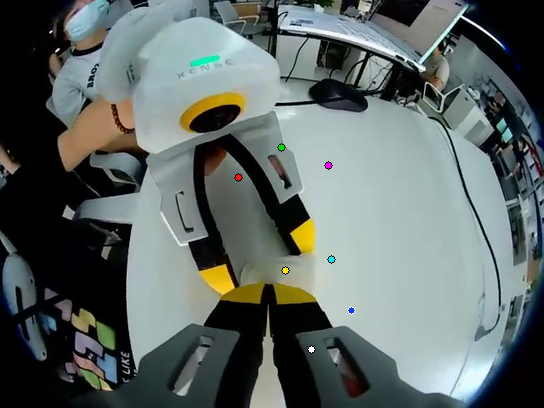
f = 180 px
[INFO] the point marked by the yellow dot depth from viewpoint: 0.128 m
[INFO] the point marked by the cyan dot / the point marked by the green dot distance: 0.112 m
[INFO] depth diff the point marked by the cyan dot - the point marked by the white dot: 0.112 m
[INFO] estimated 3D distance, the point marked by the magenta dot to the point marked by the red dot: 0.104 m
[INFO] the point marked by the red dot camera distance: 0.188 m
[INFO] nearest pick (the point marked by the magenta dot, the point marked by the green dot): The point marked by the green dot
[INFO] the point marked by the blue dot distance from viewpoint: 0.138 m
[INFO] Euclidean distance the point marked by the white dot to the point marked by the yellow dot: 0.082 m
